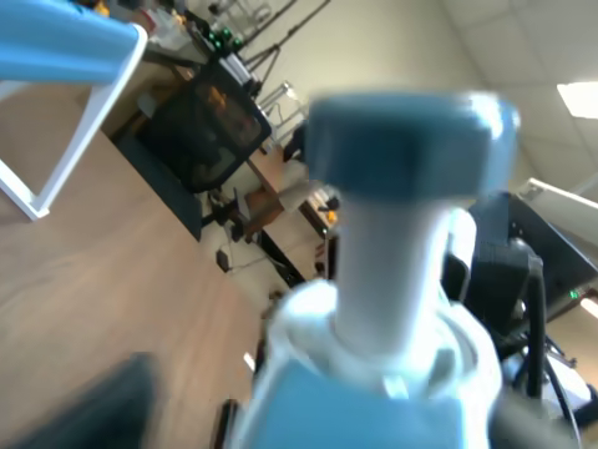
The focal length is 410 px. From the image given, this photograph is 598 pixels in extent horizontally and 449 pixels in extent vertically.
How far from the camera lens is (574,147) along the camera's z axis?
3.825m

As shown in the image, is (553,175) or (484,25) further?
(553,175)

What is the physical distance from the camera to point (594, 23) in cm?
283.8

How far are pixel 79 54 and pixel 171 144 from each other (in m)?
1.281

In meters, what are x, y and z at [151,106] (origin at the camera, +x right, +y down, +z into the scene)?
(-0.581, -0.462, 1.559)

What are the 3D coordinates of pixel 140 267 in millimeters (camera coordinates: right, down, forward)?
(-274, 74, 684)

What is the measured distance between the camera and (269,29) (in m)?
3.515

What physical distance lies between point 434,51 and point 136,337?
4.357m

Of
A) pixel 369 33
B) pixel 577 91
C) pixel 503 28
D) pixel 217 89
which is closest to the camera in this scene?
pixel 217 89

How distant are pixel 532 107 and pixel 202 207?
11.818ft

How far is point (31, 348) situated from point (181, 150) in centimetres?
129.7

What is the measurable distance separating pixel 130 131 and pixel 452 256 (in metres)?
1.609

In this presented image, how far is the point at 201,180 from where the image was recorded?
169.8 centimetres

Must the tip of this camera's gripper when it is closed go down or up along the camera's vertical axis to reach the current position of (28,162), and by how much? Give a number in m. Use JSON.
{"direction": "up", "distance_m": 0.130}

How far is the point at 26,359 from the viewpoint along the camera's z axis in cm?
40.8

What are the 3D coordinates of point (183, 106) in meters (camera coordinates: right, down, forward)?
(-0.455, -0.463, 1.569)

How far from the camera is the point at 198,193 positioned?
1.748 m

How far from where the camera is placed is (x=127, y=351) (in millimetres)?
541

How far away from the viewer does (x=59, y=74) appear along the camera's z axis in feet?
1.184

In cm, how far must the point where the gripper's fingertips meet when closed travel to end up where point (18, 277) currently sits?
48.9

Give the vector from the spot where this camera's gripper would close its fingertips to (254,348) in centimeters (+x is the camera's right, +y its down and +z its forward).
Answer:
(-9.2, 23.2, 77.2)

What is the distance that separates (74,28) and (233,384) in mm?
593

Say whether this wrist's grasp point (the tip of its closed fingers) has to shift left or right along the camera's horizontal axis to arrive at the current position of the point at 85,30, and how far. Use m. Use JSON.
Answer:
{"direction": "left", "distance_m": 0.191}

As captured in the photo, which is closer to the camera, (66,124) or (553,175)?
(66,124)

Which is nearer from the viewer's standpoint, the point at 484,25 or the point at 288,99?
the point at 288,99

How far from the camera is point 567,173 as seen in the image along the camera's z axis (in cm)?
419.0

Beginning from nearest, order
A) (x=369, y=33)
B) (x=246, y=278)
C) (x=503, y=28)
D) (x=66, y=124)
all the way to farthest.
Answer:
(x=66, y=124) < (x=246, y=278) < (x=503, y=28) < (x=369, y=33)
